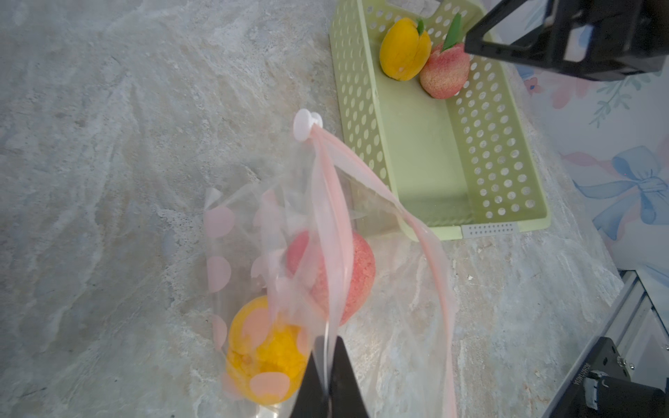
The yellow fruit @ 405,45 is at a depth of 30 centimetres.
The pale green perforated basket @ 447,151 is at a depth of 35 centimetres.
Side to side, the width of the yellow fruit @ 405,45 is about 6 centimetres.
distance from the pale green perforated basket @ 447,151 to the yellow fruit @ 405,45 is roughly 15 centimetres
